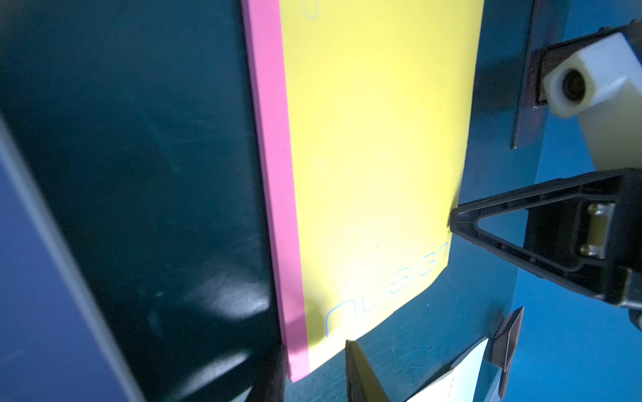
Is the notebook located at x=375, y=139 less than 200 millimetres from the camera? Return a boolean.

true

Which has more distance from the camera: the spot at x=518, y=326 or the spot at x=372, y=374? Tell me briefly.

It would be the spot at x=518, y=326.

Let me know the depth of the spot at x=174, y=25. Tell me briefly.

Depth: 56 millimetres.

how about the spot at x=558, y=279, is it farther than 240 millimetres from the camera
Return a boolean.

false

